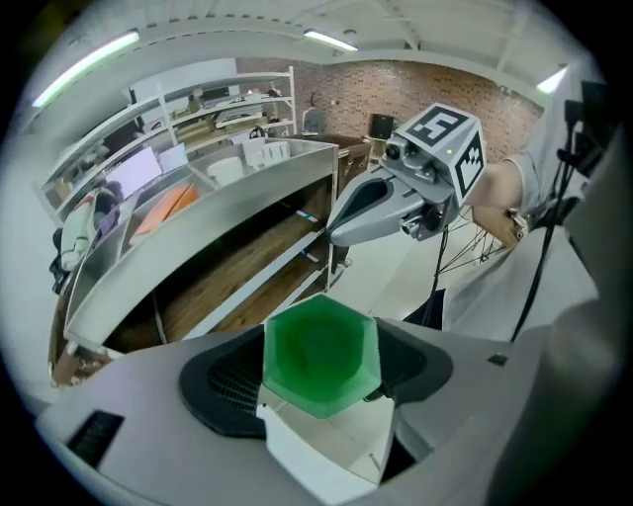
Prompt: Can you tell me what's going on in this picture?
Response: A fisheye wrist-camera view shows a green hexagonal container held in front of the camera, with another gripper device near a person's hand, and shelves and a brick wall in the background.

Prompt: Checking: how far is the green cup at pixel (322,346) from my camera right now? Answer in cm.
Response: 9.7 centimeters

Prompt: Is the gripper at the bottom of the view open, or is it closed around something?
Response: Closed around an object

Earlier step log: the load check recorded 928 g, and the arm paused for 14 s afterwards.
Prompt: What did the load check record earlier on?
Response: 928 g

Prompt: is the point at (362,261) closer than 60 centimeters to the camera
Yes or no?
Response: no

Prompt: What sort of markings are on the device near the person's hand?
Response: It has black-and-white square marker patterns on its faces.

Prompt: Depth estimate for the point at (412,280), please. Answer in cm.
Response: 124.6 centimeters

